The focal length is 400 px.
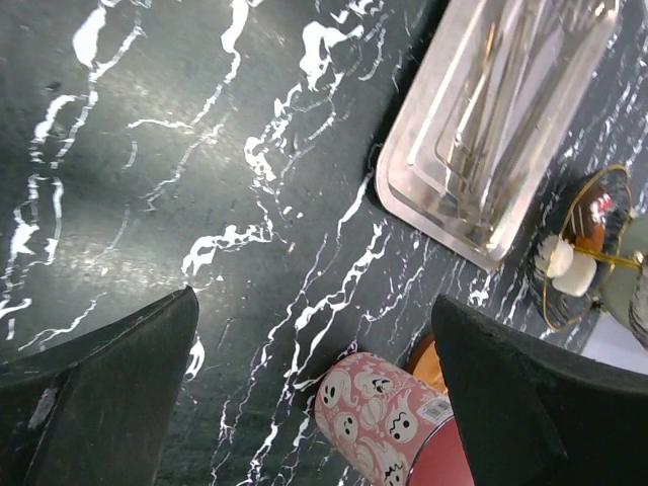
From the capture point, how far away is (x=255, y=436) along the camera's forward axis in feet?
1.06

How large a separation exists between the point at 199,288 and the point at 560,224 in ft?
1.46

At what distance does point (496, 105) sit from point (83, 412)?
1.332 ft

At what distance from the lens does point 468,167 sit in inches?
15.01

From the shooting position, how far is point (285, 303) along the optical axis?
299 millimetres

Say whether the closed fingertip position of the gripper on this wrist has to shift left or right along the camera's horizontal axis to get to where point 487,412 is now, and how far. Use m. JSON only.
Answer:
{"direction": "right", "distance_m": 0.045}

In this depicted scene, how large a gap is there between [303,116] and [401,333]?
242 millimetres

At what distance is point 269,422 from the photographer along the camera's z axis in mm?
328

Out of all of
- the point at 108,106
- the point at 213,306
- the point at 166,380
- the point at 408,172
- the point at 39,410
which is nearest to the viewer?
the point at 39,410

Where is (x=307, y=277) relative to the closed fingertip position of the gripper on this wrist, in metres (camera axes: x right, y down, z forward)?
(-0.005, 0.006, 0.156)

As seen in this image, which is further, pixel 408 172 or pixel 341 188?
pixel 408 172

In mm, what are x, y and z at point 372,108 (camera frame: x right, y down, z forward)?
(41, -101, 293)

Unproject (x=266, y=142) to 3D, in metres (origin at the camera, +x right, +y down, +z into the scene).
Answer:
(-0.032, -0.065, 0.251)

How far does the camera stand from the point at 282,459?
1.156 feet

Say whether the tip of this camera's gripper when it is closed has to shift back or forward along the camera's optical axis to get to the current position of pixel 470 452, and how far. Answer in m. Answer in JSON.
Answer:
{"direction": "back", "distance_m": 0.039}

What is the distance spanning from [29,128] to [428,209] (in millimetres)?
300

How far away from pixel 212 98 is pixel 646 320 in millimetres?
507

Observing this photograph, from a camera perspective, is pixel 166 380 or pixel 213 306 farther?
pixel 213 306

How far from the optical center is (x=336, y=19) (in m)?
0.25

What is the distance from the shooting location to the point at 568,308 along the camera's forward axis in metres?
0.58

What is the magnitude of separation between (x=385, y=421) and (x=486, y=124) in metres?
0.28

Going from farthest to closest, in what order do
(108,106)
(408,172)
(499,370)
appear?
(408,172), (108,106), (499,370)

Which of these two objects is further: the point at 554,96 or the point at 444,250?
the point at 554,96

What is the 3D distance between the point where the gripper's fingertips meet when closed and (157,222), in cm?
12.2

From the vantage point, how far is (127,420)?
0.09 m

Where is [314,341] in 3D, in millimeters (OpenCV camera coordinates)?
(-2, 80, 331)

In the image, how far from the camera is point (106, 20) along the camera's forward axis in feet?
0.60
